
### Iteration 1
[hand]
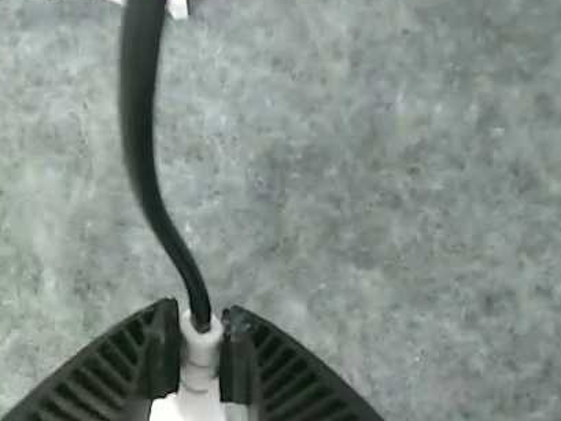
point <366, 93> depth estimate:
156 mm
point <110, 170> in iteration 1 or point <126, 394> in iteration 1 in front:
point <126, 394> in iteration 1

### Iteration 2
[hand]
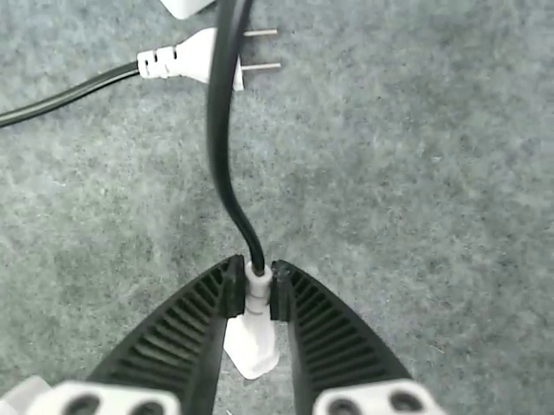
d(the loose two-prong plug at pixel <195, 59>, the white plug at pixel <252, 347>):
107 mm
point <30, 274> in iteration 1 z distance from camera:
157 mm
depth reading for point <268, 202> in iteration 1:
156 mm
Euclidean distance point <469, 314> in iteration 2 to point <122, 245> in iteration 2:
144 mm
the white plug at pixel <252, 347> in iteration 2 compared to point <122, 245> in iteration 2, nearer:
the white plug at pixel <252, 347> in iteration 2
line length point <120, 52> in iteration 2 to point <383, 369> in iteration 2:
153 mm
